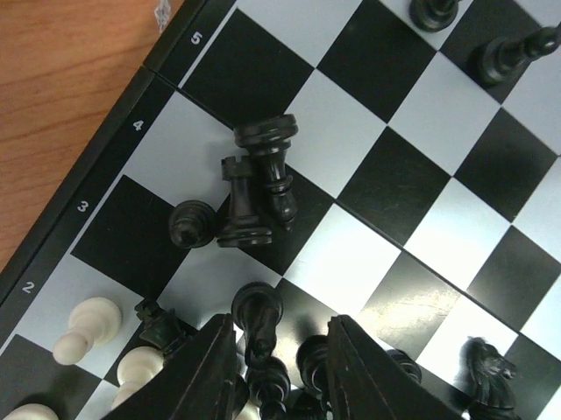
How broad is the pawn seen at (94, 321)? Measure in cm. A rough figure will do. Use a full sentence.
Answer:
The pawn seen at (94, 321) is roughly 2 cm across.
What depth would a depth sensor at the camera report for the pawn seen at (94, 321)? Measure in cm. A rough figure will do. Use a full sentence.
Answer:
From the look of it, the pawn seen at (94, 321) is 11 cm from the camera.
